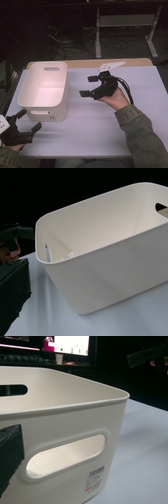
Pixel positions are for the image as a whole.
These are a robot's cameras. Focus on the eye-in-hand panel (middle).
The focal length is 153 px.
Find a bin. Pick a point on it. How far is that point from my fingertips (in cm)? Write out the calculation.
Where the fingertips would meet: at (100, 260), depth ≈ 11.2 cm
Bin: at (122, 248), depth ≈ 20.4 cm
Forward = object depth - fingertip depth = 20.4 - 11.2 = 9.2 cm
Right of the fingertips ≈ 3.7 cm
Down from the fingertips ≈ -1.1 cm
Distance = √(forward² + right² + down²) = √(9.2² + 3.7² + (-1.1)²) = 10.0 cm
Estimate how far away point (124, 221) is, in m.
0.397
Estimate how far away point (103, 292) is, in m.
0.249
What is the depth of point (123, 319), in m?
0.264
